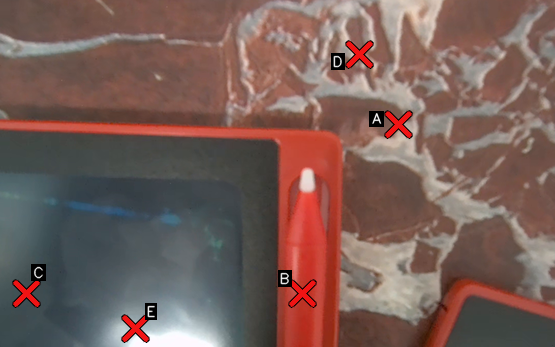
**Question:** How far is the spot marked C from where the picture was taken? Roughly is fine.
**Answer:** 0.09 m

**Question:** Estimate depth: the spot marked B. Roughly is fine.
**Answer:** 0.08 m

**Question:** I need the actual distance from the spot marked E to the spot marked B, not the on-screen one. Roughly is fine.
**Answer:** 0.05 m

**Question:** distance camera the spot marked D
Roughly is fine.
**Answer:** 0.09 m

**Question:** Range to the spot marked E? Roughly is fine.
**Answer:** 0.09 m

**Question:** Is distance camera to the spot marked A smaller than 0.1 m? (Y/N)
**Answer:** Y

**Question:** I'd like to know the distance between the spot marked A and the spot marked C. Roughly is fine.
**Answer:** 0.11 m

